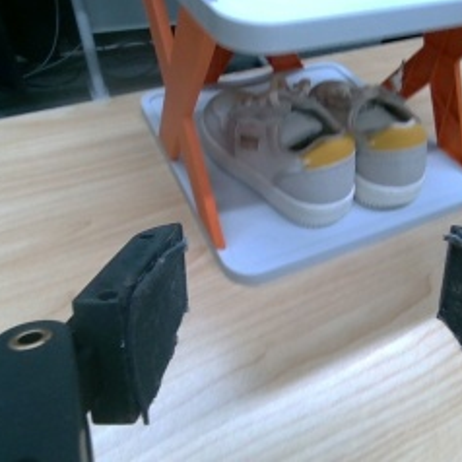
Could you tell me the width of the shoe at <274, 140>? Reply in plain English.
That'd be about 7.9 centimetres.
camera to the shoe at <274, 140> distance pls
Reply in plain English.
Maybe 29.4 centimetres.
